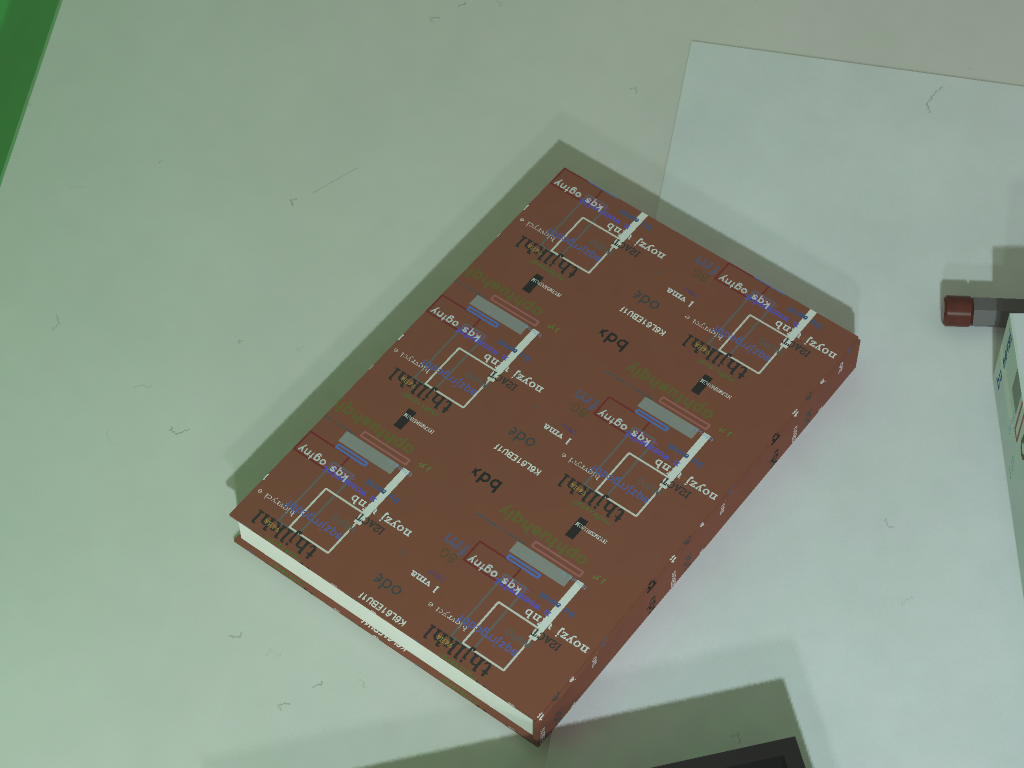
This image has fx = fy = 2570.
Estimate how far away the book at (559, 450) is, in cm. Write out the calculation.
Physical size ≈ 12.4 cm
Opposite edges: (411, 326), (692, 561)
Size in pixels = √((692 - 411)² + (561 - 326)²) = 366 px
Depth = focal length · physical size / size in pixels = 2570 · 12.4 / 366 = 87.1 cm
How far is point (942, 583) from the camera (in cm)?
81.3
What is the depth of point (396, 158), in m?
0.92
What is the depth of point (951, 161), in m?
0.91
